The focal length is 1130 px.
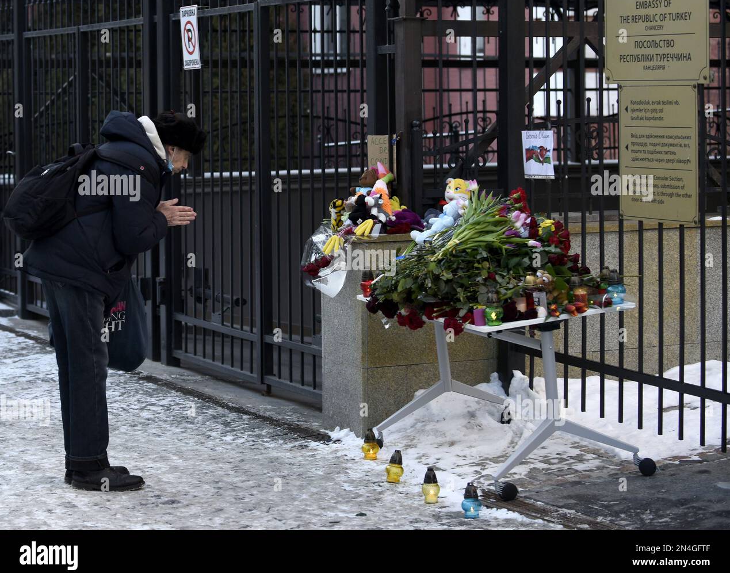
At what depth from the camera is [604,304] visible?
5.41 metres

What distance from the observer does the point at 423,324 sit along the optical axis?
5.64m

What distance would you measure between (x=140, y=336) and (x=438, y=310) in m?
1.49

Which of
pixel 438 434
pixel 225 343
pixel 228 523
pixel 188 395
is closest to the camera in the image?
pixel 228 523

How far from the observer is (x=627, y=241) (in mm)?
7352

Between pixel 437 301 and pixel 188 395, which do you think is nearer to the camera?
pixel 437 301

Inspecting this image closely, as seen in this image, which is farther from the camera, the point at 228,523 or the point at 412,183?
the point at 412,183

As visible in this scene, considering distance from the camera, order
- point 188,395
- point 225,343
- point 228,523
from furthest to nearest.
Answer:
point 225,343 > point 188,395 > point 228,523

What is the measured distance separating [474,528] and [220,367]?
3875 mm

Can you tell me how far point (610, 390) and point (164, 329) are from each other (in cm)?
368

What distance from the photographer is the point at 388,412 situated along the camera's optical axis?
20.7ft

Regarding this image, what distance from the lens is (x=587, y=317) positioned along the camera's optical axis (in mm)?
7387

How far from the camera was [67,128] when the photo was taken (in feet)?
35.9

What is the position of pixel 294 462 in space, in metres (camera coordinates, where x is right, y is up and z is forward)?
(-0.37, -0.93, 5.96)

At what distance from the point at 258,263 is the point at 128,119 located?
8.31 ft

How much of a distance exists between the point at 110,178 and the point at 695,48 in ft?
9.00

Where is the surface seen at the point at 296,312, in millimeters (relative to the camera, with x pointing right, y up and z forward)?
(-618, -236, 10242)

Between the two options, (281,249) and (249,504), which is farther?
(281,249)

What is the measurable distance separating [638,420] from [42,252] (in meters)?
3.16

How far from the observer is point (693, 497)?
512 centimetres

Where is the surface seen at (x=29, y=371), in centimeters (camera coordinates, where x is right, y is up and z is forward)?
(-255, -64, 860)

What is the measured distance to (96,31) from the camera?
9.94 metres
